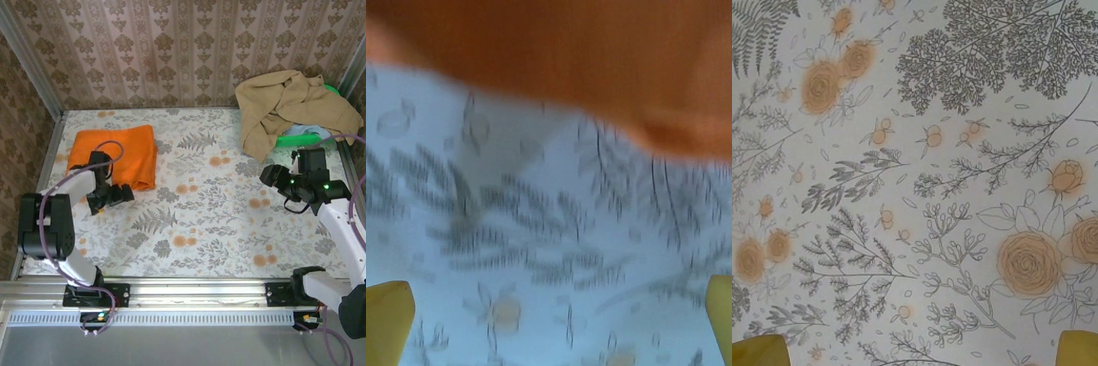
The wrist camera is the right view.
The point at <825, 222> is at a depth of 13.1 in.
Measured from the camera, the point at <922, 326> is 11.0 in away.
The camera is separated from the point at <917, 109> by 11.6 in.
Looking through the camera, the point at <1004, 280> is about 9.9 in away.
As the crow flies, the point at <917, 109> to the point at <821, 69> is 4.1 in.
